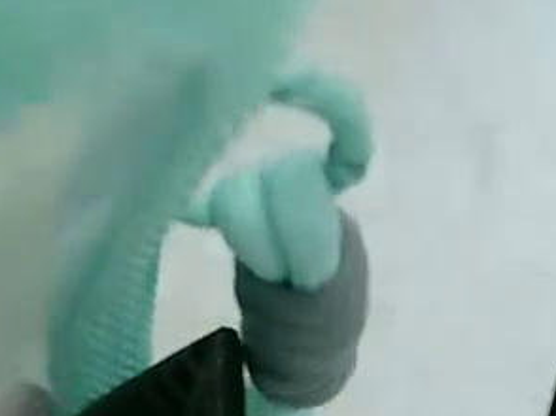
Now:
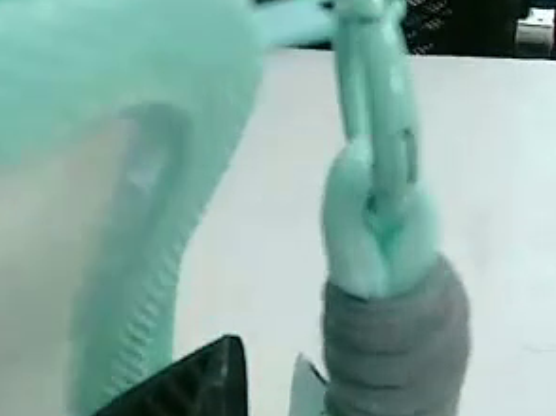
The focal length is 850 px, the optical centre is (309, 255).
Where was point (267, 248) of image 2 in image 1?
[258, 142]
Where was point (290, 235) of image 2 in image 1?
[284, 129]
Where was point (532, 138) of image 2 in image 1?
[551, 41]
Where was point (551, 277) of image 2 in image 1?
out of view
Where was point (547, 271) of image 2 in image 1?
out of view
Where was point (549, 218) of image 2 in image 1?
out of view
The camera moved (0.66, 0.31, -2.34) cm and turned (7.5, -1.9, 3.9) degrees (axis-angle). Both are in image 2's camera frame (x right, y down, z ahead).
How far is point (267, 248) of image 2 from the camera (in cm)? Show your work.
Same point in image 1: (258, 142)
Lens distortion: small
Corrected for the turn = (258, 142) rotated by (-7.5, 1.9, -3.9) degrees = (283, 257)
Disparity in x = 283 − 267 = 16 px
Pixels from centre = 283 − 309 = -26 px
Depth = (focal length × move right − pixels from centre × move ahead) / disparity = (850 × 0.66 − (-26) × (-2.34)) / 16 = (561 − 60.84) / 16 = 500.16 / 16 = 31.3 cm
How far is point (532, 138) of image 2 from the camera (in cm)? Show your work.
Same point in image 1: (551, 41)
Lens distortion: small
Corrected for the turn = (551, 41) rotated by (-7.5, 1.9, -3.9) degrees = (564, 138)
Disparity in x = 564 − 532 = 32 px
Pixels from centre = 564 − 309 = 255 px
Depth = (focal length × move right − pixels from centre × move ahead) / disparity = (850 × 0.66 − 255 × (-2.34)) / 32 = (561 − (-596.7)) / 32 = 1157.7 / 32 = 36.2 cm
